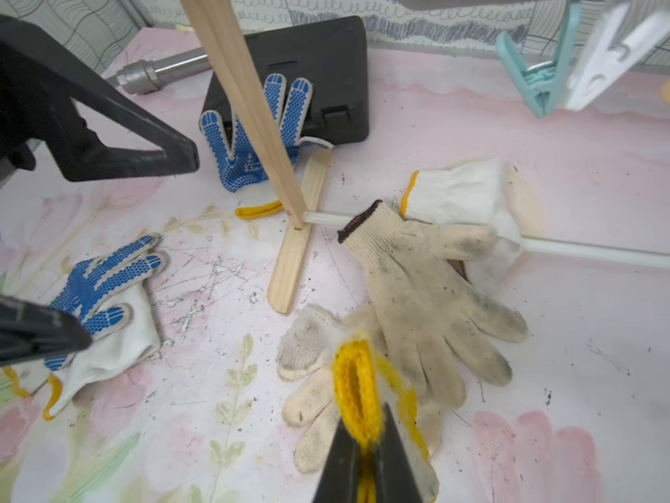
The depth of pixel <231, 47> is 19.5 centimetres.
Seen from the camera, pixel <416, 295> lies at a depth of 30.8 centimetres.
The picture puts pixel <168, 70> at a depth of 56.5 centimetres.
In the depth comparison of pixel <448, 353> and pixel <104, 97>, the closer one is pixel <104, 97>.
The segment joining pixel <203, 430> and pixel <448, 353> has a length of 26.0 centimetres.
